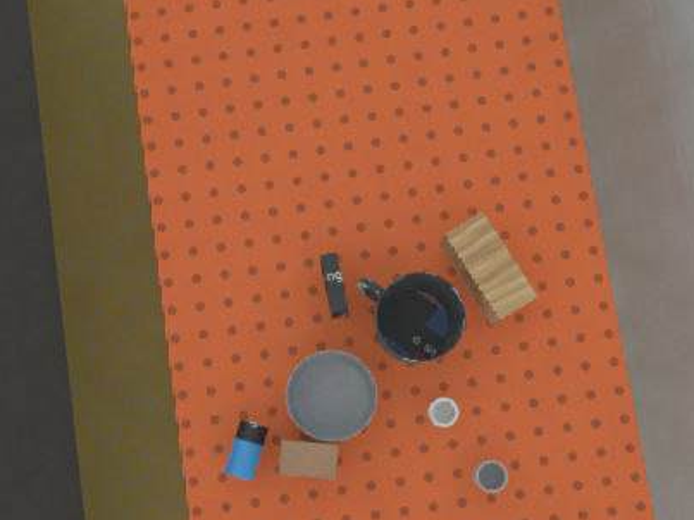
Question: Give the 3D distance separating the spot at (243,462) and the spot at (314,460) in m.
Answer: 0.10m

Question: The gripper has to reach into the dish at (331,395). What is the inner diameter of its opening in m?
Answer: 0.10m

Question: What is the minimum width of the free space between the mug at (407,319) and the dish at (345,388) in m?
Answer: 0.03m

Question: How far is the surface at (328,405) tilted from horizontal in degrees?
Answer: 0°

